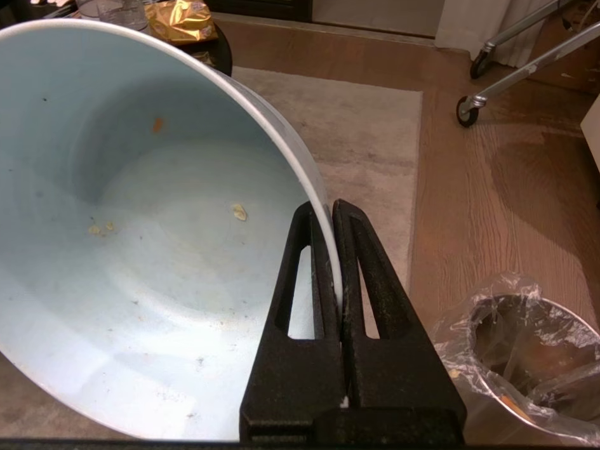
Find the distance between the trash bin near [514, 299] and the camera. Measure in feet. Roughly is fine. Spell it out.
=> Two feet
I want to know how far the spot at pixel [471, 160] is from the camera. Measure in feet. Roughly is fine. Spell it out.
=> Four feet
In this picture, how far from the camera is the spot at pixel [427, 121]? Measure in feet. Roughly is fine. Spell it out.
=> Five feet
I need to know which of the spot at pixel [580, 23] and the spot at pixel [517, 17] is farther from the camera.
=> The spot at pixel [517, 17]
